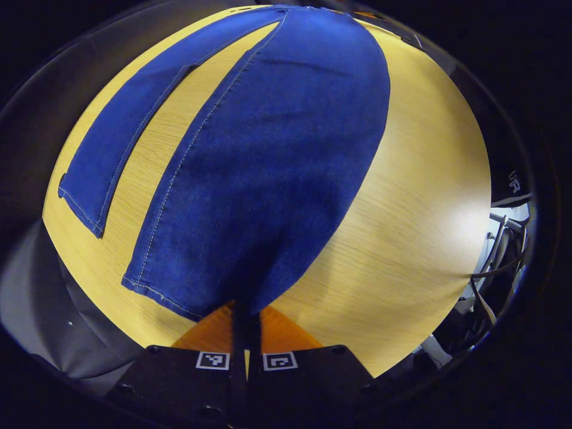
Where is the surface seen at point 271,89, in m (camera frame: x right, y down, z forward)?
(-0.006, -0.130, 0.141)

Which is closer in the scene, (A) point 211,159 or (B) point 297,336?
(B) point 297,336

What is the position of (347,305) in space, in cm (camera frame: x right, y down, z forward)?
(5.2, 8.0, 13.0)

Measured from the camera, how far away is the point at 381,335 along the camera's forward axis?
0.128 metres

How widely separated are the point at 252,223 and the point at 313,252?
49mm

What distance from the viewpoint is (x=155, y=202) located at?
13.8cm

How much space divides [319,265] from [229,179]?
98 mm

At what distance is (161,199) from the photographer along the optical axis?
138 mm

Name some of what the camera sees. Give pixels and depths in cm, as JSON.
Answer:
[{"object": "wooden table", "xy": [404, 196], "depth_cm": 13.4}]

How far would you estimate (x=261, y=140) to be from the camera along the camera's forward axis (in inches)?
5.41

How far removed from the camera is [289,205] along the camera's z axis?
5.27 inches

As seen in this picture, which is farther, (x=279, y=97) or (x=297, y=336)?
(x=279, y=97)

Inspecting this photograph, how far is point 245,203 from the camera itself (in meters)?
0.135

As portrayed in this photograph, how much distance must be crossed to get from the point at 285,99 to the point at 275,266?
0.156 meters

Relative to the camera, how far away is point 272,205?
134mm

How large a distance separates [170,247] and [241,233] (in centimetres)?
6.3

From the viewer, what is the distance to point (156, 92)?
0.484 feet
